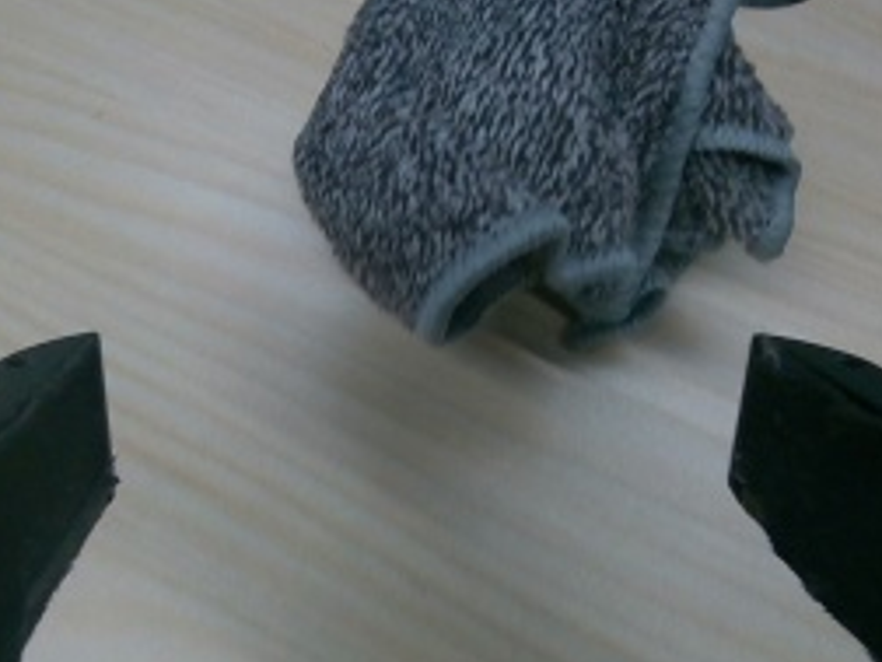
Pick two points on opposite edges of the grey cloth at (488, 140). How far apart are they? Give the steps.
Physical size ≈ 9.5 cm
Edges: (299, 140), (789, 140)
Size in pixels = 789 - 299 = 490 px
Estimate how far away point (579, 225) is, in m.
0.133
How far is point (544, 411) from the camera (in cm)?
17.6
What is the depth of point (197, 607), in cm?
16.3
